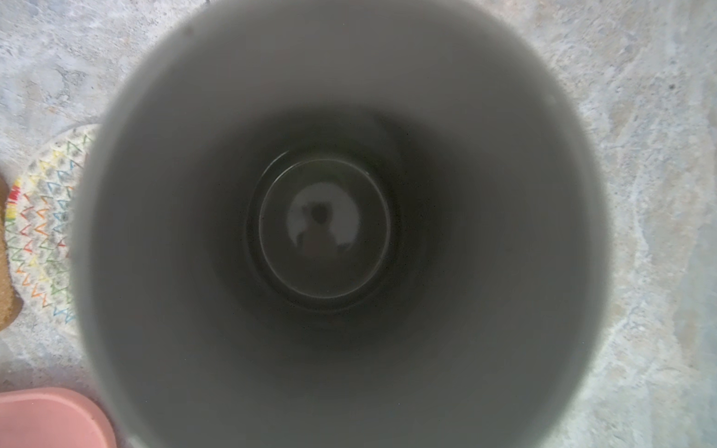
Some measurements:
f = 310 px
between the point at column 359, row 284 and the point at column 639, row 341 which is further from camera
the point at column 639, row 341
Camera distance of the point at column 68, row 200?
149 millimeters from the camera.
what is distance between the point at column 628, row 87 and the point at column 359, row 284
It comes to 191 millimeters.
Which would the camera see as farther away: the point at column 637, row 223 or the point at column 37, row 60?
The point at column 637, row 223 sits farther back.
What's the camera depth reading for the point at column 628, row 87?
It's about 196 millimeters away.
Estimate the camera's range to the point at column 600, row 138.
195 millimeters, roughly.
